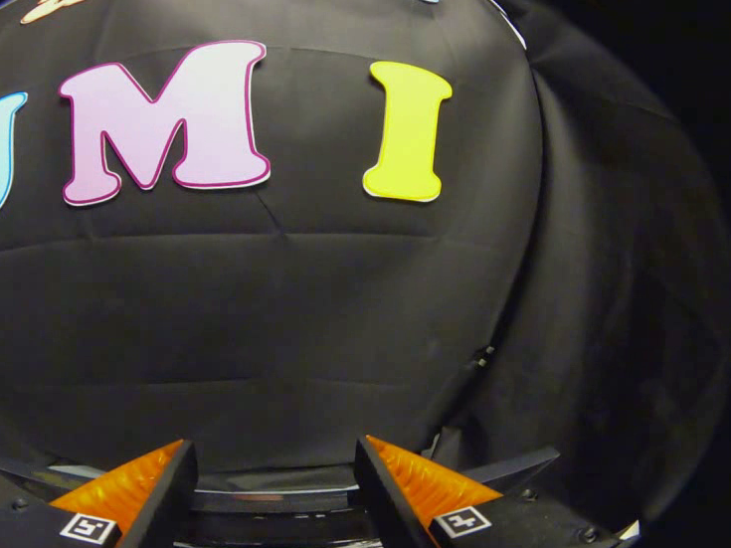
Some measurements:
Query: Which of these is closer to the viewer: point (196, 252) or point (479, 255)?
Result: point (196, 252)
Query: Point (331, 130) — depth? A rough figure will do.
Result: approx. 501 mm
Query: Report the depth value at point (422, 318). A rough figure will do.
Result: approx. 695 mm
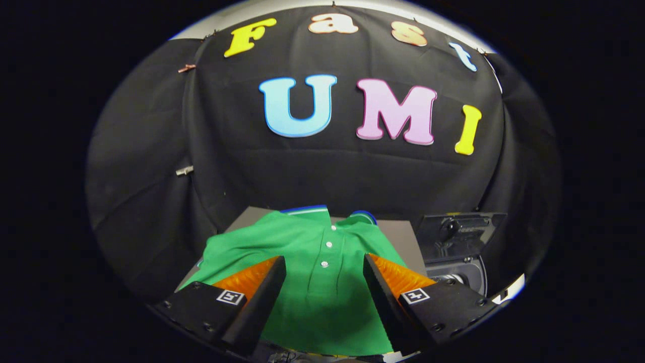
Query: Which of these is closer to the viewer: the dark washing machine @ (456, 252) or the grey board @ (398, 242)?
Result: the grey board
Query: Point (446, 127) — depth? A rough figure will do.
Result: approx. 595 mm
Query: Report the depth value at point (237, 111). A rough figure will do.
Result: approx. 625 mm
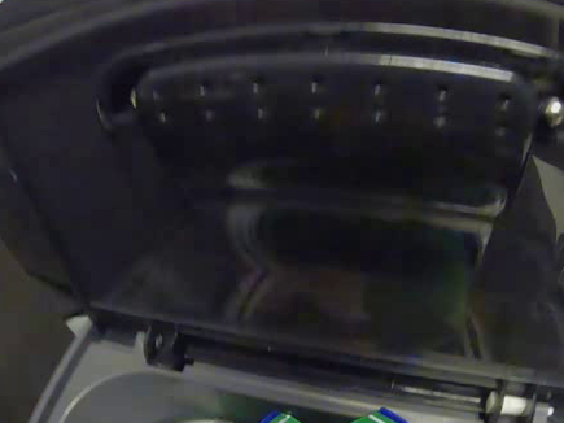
Query: Which of these is closer to the viewer: point (262, 340) or point (424, 306)?
Result: point (424, 306)
Query: Point (453, 386) — depth? A rough figure will do.
Result: approx. 200 mm
Query: Report the depth value at point (7, 325). A rough figure will do.
Result: approx. 269 mm
